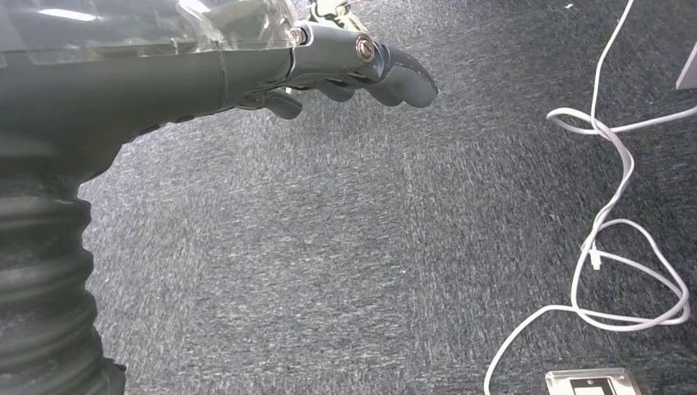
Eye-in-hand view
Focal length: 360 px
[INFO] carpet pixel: 370,248
